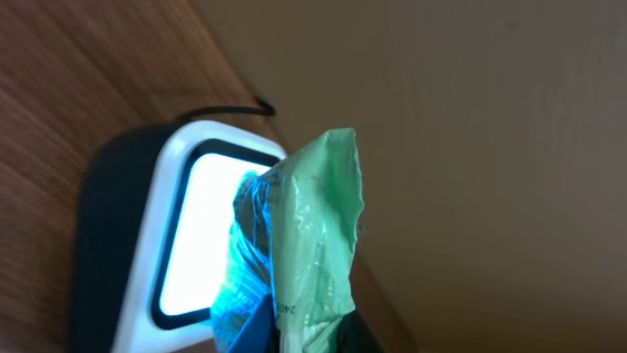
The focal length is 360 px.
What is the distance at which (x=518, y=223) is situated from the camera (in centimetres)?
34.6

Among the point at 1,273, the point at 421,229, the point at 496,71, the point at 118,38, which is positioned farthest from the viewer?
the point at 421,229

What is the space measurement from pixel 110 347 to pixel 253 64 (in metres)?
0.221

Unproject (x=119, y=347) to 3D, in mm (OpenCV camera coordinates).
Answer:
(-79, 70, 145)

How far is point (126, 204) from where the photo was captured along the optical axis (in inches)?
5.93

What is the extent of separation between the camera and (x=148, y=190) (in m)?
0.142

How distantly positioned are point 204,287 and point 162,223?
46mm

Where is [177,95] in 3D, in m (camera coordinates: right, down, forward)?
(-0.095, -0.057, 0.252)

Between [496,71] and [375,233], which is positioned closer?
[496,71]

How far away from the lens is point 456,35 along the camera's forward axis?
0.225 metres

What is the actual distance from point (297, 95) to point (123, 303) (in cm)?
20.9

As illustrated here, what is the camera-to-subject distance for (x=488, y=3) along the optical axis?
20.6 cm

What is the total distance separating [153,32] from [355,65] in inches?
5.53

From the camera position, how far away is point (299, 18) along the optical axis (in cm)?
24.8

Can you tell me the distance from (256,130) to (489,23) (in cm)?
19.9

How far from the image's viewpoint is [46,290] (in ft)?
0.570

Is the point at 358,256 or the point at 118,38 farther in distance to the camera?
the point at 358,256

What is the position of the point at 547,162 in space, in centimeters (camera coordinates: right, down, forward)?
(18.1, -1.1, 27.9)

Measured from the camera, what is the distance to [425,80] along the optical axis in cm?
25.7

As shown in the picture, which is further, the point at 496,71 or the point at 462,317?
the point at 462,317

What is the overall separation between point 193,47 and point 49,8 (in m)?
0.096

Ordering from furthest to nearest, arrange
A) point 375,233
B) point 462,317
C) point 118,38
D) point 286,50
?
1. point 462,317
2. point 375,233
3. point 286,50
4. point 118,38

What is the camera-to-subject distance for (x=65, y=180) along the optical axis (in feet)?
0.605
